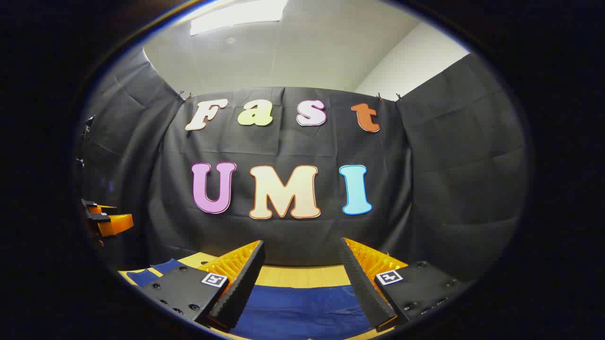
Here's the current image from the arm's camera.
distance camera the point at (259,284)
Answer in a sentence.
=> From the lens, the point at (259,284) is about 47.6 centimeters away.
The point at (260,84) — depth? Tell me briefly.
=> The point at (260,84) is at a depth of 203.7 centimeters.
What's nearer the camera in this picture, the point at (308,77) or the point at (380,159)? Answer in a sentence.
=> In this photo, of the point at (308,77) and the point at (380,159), the one closer to the camera is the point at (380,159).
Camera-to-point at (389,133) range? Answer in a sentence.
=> The point at (389,133) lies at roughly 89.2 centimeters from the camera.
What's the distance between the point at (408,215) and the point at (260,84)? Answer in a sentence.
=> Going straight from the point at (408,215) to the point at (260,84) covers 274.5 centimeters.
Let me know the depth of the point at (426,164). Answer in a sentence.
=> Measured from the camera, the point at (426,164) is 73.7 centimeters away.
